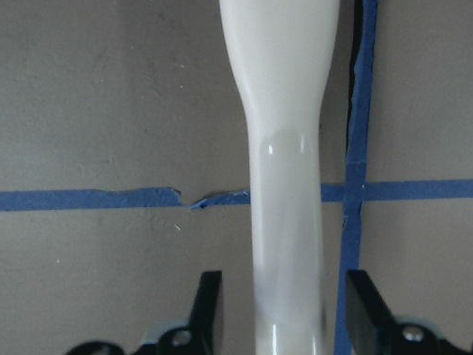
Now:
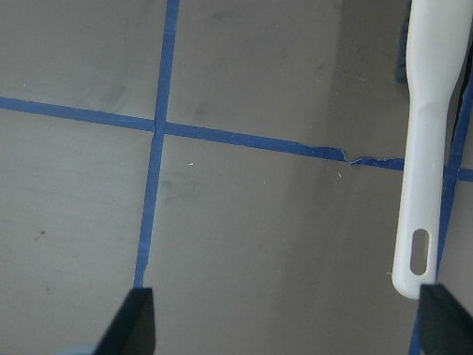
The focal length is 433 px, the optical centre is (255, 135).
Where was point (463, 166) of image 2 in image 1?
[369, 179]
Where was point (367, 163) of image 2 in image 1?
[218, 202]
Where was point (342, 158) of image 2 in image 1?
[176, 202]
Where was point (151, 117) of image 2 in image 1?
out of view
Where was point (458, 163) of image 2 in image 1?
[361, 176]
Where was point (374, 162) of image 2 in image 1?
[228, 199]
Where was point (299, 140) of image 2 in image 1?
[96, 185]
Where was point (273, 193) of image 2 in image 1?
[78, 274]
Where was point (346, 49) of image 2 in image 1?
[137, 14]
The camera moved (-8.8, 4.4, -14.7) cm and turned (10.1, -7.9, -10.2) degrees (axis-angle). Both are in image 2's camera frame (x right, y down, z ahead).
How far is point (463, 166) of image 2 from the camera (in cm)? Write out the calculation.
In image 1: (369, 179)
Lens distortion: small
Corrected for the turn = (369, 179) rotated by (-10.1, 7.9, 10.2) degrees = (424, 289)
Parallax in y = 289 - 166 = 123 px
Pixels from centre = 289 - 135 = 154 px
Depth = (focal length * move down - pixels from centre * move ahead) / parallax = (433 * 4.4 - 154 * (-14.7)) / 123 = (1905.2 - (-2263.8)) / 123 = 4169 / 123 = 33.9 cm
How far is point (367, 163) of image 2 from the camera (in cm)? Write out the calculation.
In image 1: (218, 202)
Lens distortion: small
Corrected for the turn = (218, 202) rotated by (-10.1, 7.9, 10.2) degrees = (259, 280)
Parallax in y = 280 - 163 = 117 px
Pixels from centre = 280 - 135 = 145 px
Depth = (focal length * move down - pixels from centre * move ahead) / parallax = (433 * 4.4 - 145 * (-14.7)) / 117 = (1905.2 - (-2131.5)) / 117 = 4036.7 / 117 = 34.5 cm
